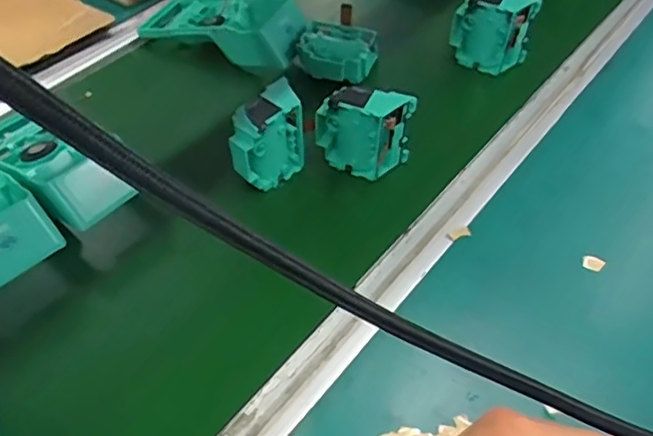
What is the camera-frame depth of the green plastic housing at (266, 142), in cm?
54.4
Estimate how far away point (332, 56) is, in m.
0.637
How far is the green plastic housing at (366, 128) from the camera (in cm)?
55.4
